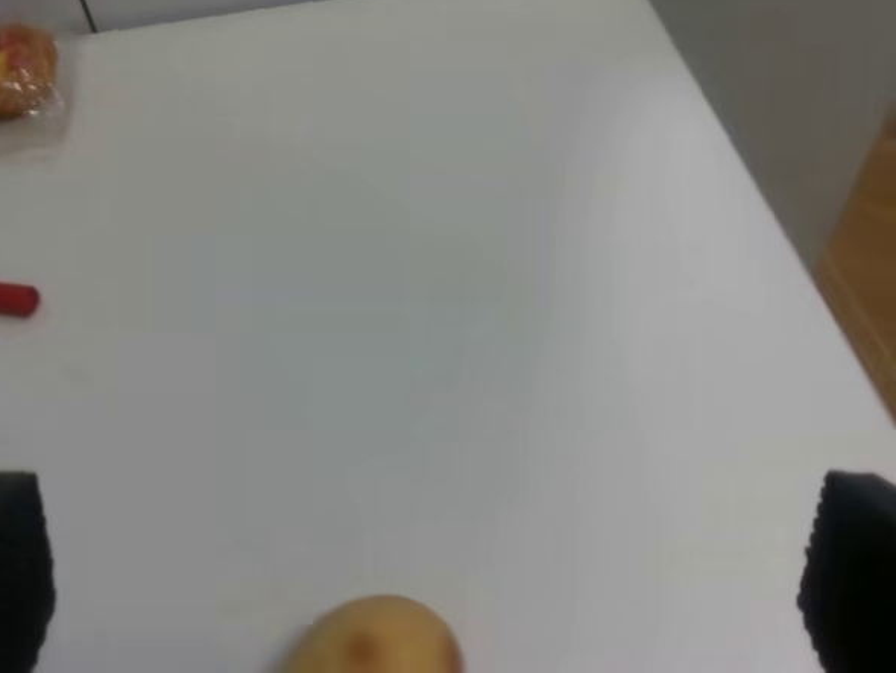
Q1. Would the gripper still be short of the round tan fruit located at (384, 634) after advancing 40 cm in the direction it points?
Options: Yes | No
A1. No

